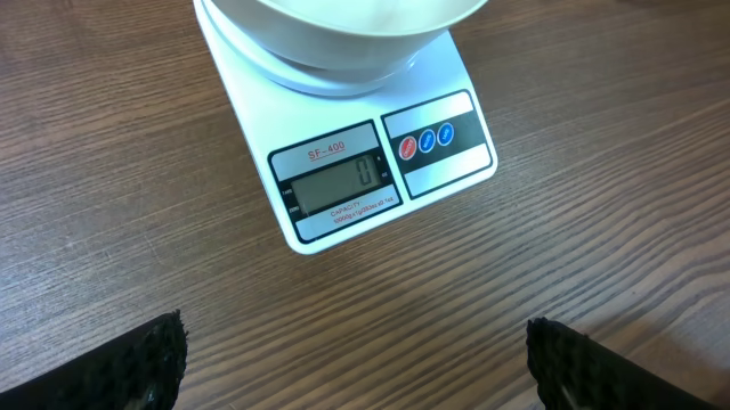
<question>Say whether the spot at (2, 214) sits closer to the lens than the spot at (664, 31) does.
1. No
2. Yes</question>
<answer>2</answer>
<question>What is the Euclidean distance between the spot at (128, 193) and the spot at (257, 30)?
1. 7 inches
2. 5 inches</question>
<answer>2</answer>
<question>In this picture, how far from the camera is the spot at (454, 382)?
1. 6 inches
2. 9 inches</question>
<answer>2</answer>
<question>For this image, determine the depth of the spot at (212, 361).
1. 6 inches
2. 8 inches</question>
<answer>2</answer>
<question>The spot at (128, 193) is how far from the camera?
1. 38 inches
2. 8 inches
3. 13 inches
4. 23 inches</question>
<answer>2</answer>
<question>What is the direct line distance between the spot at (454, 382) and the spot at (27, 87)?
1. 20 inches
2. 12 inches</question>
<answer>2</answer>
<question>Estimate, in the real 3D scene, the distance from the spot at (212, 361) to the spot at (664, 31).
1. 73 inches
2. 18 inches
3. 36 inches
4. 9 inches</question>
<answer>2</answer>
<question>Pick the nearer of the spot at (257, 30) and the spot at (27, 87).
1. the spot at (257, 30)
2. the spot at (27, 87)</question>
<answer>1</answer>
